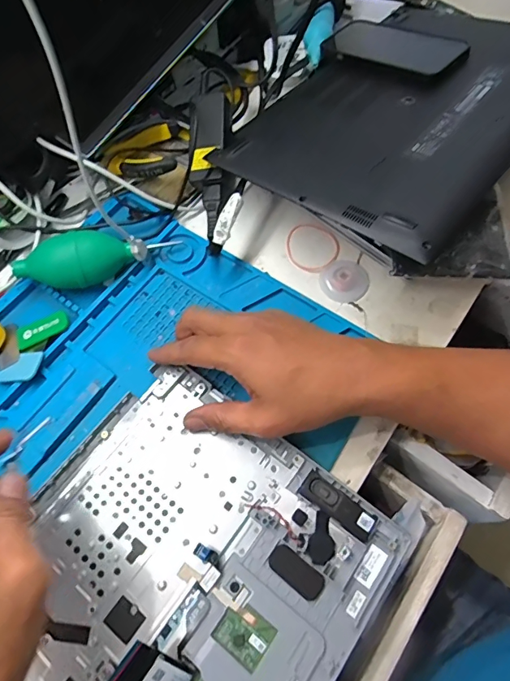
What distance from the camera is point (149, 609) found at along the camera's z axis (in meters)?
0.317

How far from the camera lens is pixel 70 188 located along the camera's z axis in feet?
1.599

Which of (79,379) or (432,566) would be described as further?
(79,379)

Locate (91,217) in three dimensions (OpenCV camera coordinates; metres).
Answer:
(-0.167, -0.126, 0.461)

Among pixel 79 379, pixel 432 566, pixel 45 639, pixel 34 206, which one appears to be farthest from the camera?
pixel 34 206

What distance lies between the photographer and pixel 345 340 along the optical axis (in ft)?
1.080

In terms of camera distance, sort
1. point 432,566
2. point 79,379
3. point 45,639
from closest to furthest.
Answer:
point 45,639 → point 432,566 → point 79,379

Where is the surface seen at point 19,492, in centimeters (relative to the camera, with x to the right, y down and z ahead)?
(-14.4, 9.2, 28.5)

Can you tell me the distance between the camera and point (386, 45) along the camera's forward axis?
536mm

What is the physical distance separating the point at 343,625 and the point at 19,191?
1.434 ft

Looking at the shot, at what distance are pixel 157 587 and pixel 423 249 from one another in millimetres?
305

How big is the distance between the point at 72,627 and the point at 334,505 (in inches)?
7.65

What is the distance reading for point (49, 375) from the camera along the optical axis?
391mm

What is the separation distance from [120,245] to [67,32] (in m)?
0.252

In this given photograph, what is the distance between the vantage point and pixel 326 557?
0.325m

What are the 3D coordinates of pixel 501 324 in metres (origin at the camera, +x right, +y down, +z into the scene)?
(0.262, -0.017, 0.474)

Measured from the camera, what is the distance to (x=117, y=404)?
37.3 centimetres

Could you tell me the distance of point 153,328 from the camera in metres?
0.411

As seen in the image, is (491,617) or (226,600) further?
(491,617)

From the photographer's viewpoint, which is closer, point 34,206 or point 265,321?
point 265,321

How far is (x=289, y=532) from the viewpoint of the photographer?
33.3 cm

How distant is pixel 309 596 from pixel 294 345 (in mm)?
171

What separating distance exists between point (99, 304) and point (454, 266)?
1.046ft
